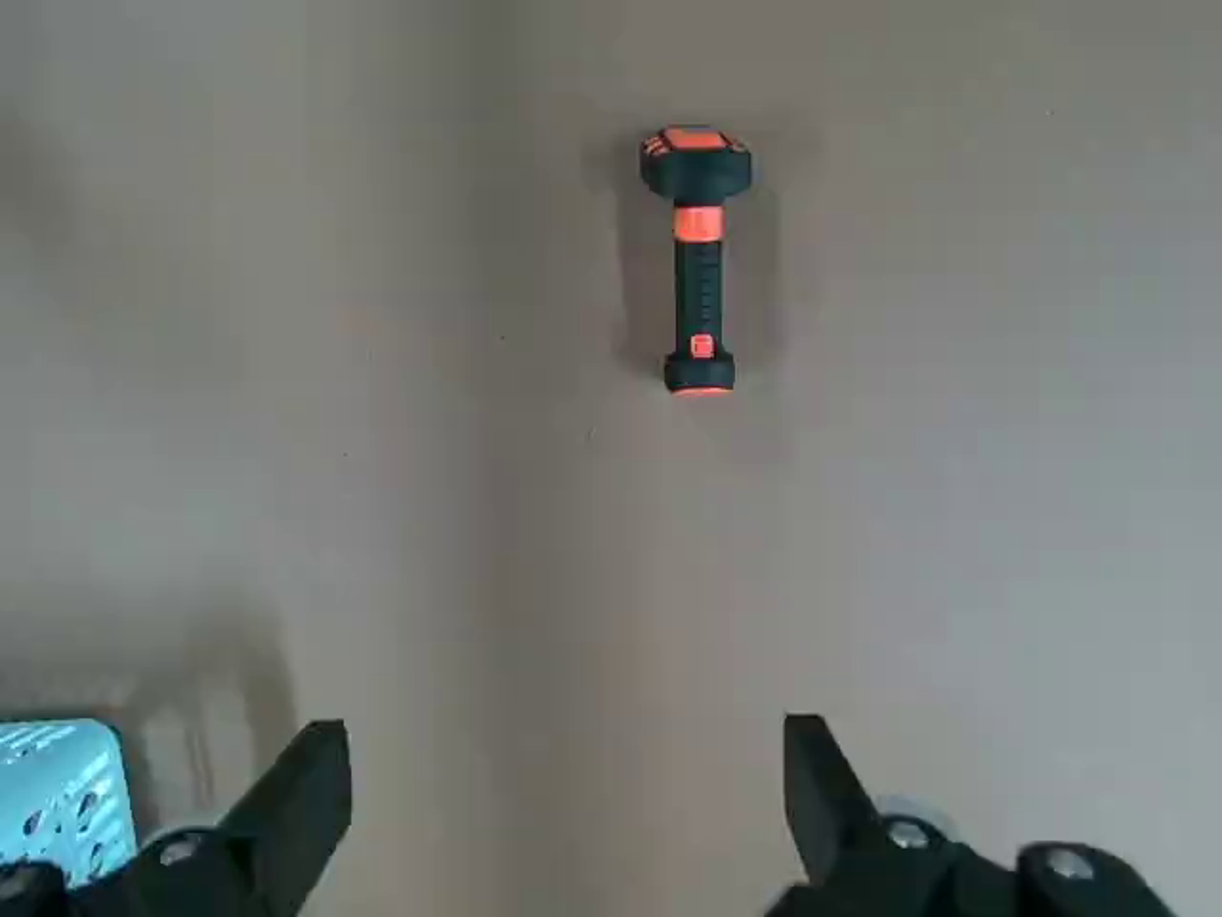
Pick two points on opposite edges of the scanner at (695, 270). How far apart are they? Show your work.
Physical size ≈ 17.8 cm
Edges: (695, 127), (695, 394)
Size in the image = 394 - 127 = 267 px
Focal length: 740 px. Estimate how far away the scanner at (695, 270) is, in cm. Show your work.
Distance = focal length × physical size / size in the image = 740 × 17.8 / 267 = 49.3 cm
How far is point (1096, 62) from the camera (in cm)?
52.9
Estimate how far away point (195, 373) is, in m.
0.573
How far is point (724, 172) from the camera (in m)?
0.466
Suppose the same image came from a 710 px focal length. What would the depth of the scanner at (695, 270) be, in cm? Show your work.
Distance = focal length × physical size / size in the image = 710 × 17.8 / 267 = 47.3 cm
